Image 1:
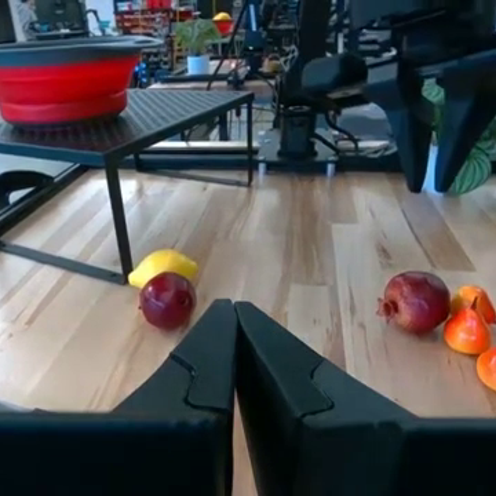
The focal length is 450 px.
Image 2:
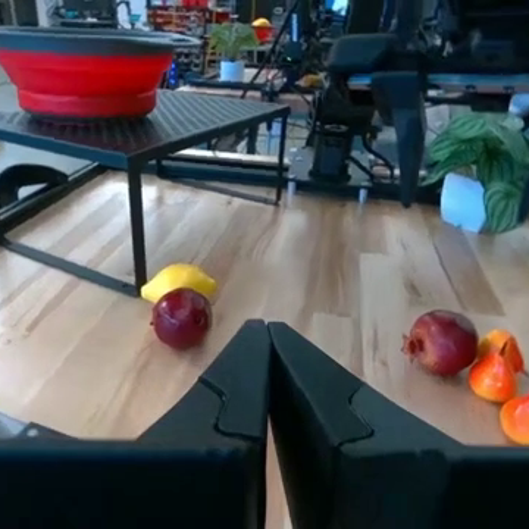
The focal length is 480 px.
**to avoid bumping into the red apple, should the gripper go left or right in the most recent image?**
right

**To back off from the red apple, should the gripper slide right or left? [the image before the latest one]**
right

